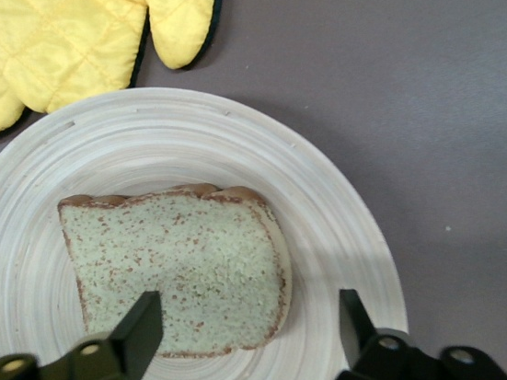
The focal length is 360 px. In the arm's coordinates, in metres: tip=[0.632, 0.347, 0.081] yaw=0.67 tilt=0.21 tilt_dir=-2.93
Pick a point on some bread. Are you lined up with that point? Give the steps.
Bread: pixel (202, 244)
Where the gripper would land: (269, 271)
Offset right in the picture ≈ -0.040 m
Offset up in the picture ≈ 0.016 m
Picture right, in the arm's axes = (cos(yaw), sin(yaw)) = (cos(0.67), sin(0.67)) = (0.784, 0.621)
Picture up, in the arm's axes = (-sin(yaw), cos(yaw)) = (-0.621, 0.784)
Move = offset right · picture right + offset up · picture up = -0.040 · (0.784, 0.621) + 0.016 · (-0.621, 0.784) = (-0.041, -0.012) m
Target = tip + move = (0.632, 0.347) + (-0.041, -0.012) = (0.591, 0.335) m
Length of the move = √((-0.041)² + (-0.012)²) = 0.043 m
Lined up (within 0.02 m)? 0.043 ≥ 0.02, so no
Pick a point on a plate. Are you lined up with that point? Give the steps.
Plate: pixel (135, 142)
Where the gripper would land: (269, 271)
Offset right in the picture ≈ -0.085 m
Offset up in the picture ≈ 0.078 m
Picture right, in the arm's axes = (cos(yaw), sin(yaw)) = (cos(0.67), sin(0.67)) = (0.784, 0.621)
Picture up, in the arm's axes = (-sin(yaw), cos(yaw)) = (-0.621, 0.784)
Move = offset right · picture right + offset up · picture up = -0.085 · (0.784, 0.621) + 0.078 · (-0.621, 0.784) = (-0.115, 0.008) m
Target = tip + move = (0.632, 0.347) + (-0.115, 0.008) = (0.517, 0.355) m
Length of the move = √((-0.115)² + 0.008²) = 0.115 m
Lined up (within 0.02 m)? 0.115 ≥ 0.02, so no
